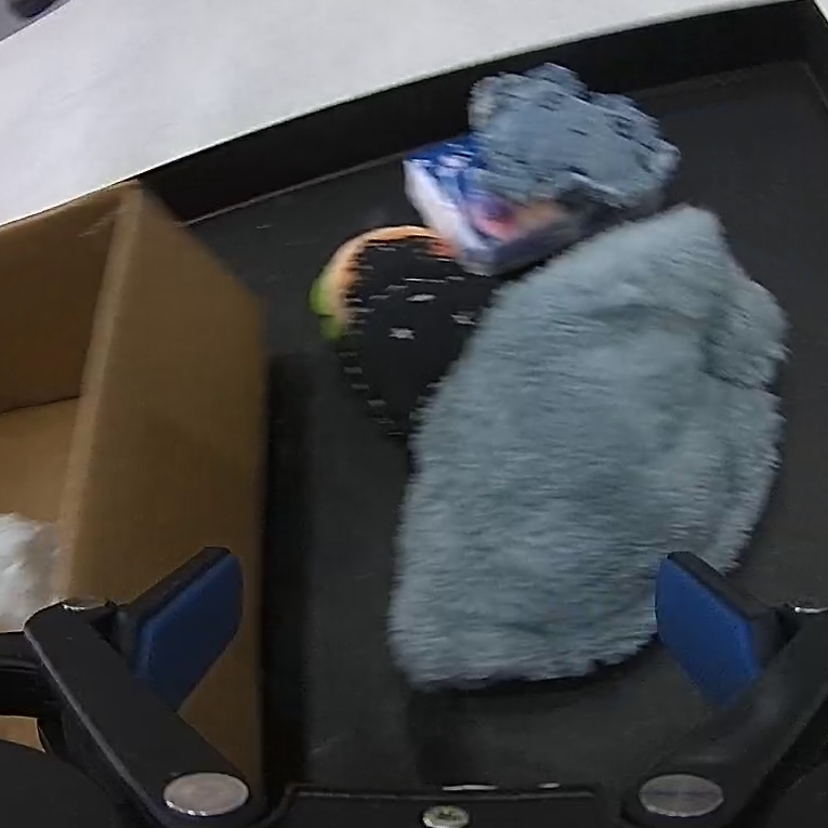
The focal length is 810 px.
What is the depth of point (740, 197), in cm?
26.6
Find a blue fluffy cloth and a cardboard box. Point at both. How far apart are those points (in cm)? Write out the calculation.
Blue fluffy cloth: at (606, 422), depth ≈ 17.6 cm
Cardboard box: at (58, 315), depth ≈ 26.1 cm
Difference across the image ≈ 17.5 cm
Depth difference = 26.1 − 17.6 = 8.5 cm
Straight-line distance = √(difference across the image² + depth difference²) = √(17.5² + 8.5²) = 19.5 cm
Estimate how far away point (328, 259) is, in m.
0.31
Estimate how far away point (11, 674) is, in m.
0.08
